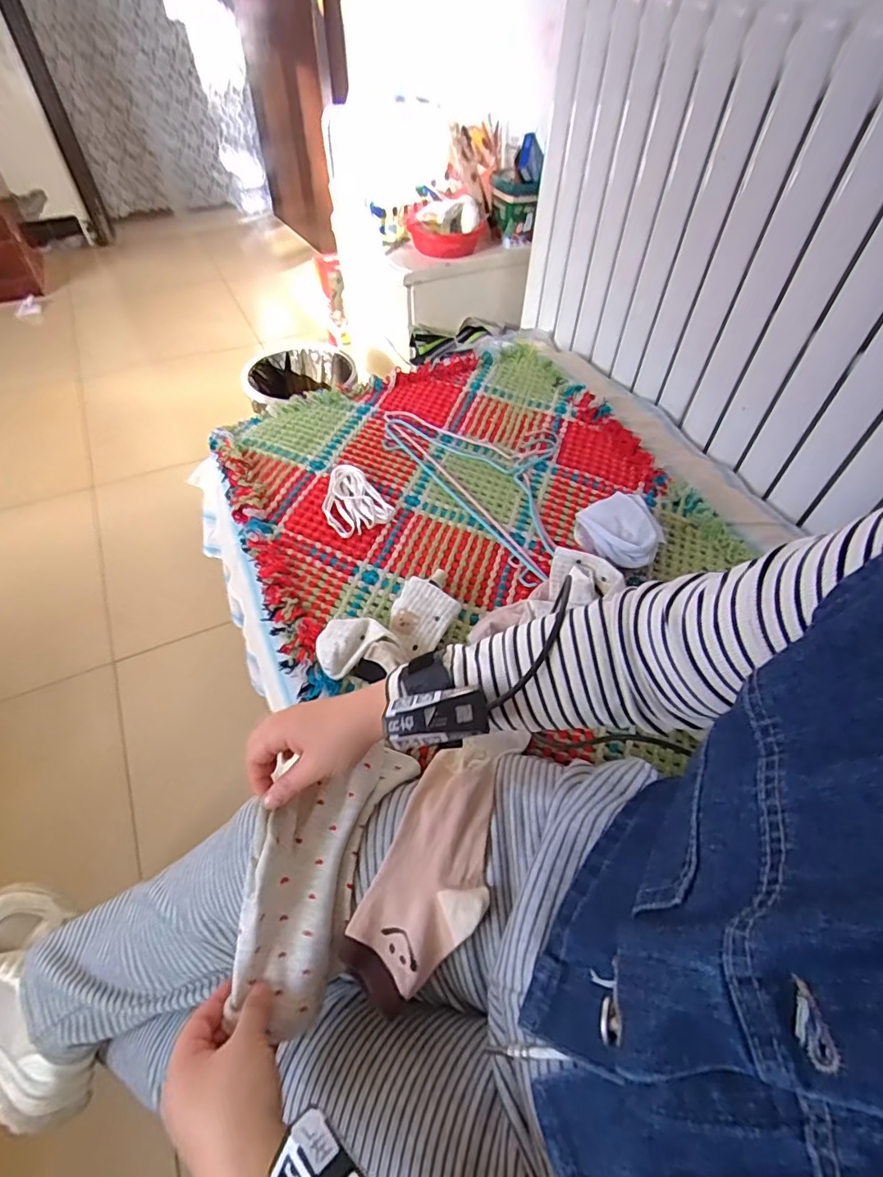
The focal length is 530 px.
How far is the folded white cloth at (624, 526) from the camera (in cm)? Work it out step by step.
Endpoints: (573, 532), (663, 532)
True size ≈ 12.2 cm
Size in pixels = 663 - 573 = 90 px
Distance from the camera = focal length · true size / size in pixels = 530 · 12.2 / 90 = 71.8 cm
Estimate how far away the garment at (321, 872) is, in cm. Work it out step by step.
Endpoints: (393, 751), (272, 1043)
True size ≈ 25.8 cm
Size in pixels = √((393 - 272)² + (1043 - 751)²) = 316 px
Distance from the camera = focal length · true size / size in pixels = 530 · 25.8 / 316 = 43.3 cm
